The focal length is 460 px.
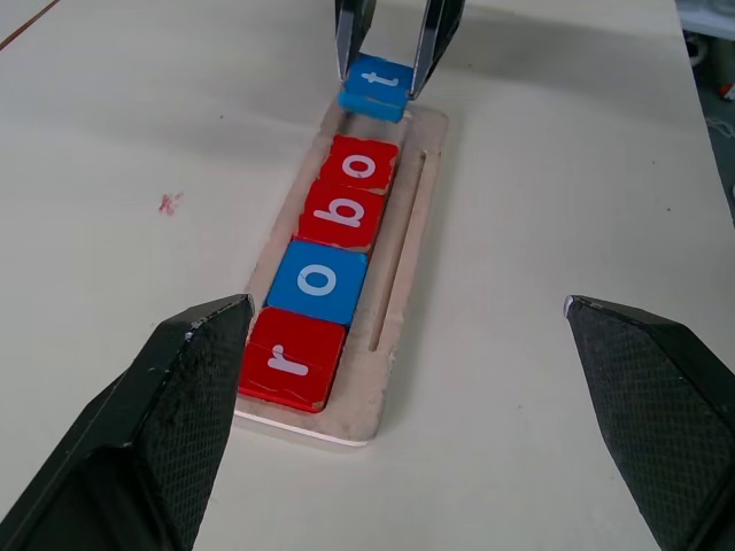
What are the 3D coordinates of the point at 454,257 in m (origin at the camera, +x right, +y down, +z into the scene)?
(0.035, -0.009, 0.188)

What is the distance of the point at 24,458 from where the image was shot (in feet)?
0.43

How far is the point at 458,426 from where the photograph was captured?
0.15 meters

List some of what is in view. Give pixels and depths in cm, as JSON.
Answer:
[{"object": "wooden tray", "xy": [405, 258], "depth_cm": 18.2}]

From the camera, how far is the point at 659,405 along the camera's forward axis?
7.0cm

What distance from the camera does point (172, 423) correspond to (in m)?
0.06

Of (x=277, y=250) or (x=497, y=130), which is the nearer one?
(x=277, y=250)

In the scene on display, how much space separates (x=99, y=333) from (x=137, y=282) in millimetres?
22

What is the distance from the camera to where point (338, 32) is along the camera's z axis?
0.20m

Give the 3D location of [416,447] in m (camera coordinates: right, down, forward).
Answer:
(0.015, 0.056, 0.150)

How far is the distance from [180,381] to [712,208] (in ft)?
0.80

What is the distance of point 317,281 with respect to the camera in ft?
0.54

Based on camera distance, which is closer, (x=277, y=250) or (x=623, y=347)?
(x=623, y=347)

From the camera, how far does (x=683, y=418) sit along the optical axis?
6.4cm

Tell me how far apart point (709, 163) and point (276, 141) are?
217mm

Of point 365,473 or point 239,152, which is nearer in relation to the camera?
point 365,473

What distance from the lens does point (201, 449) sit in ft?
0.24
